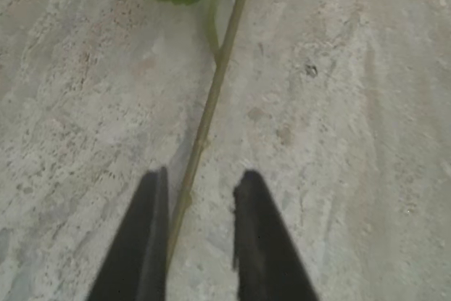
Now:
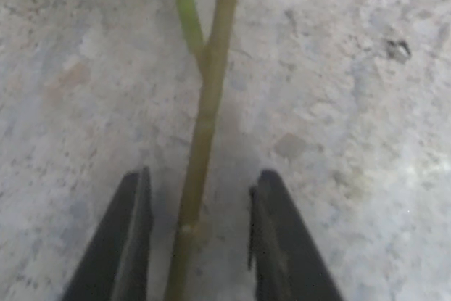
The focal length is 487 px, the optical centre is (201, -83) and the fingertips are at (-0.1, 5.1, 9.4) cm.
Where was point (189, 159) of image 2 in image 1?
[202, 115]
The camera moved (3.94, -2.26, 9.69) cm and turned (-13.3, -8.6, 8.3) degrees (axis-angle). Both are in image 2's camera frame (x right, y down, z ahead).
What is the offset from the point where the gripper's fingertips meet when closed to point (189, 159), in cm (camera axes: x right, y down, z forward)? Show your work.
In image 1: (202, 115)
Lens distortion: small
With the camera's turn undone = (202, 115) rotated by (13.3, 8.6, -8.3) degrees = (293, -12)
Disparity in y = -12 - 159 = -171 px
Pixels from centre = -12 - (-83) = 71 px
Depth = (focal length × move down - pixels from centre × move ahead) / disparity = (487 × (-2.26) - 71 × 9.69) / (-171) = (-1100.62 - 687.99) / (-171) = -1788.61 / (-171) = 10.5 cm
Right of the camera ≈ -0.3 cm
Down from the camera ≈ 4.9 cm
From the fingertips = (right, down, depth) - fingertips = (-0.3, 4.9, 10.5) - (-0.1, 5.1, 9.4) = (-0.2, -0.2, 1.1) cm
Between the fingers? maybe
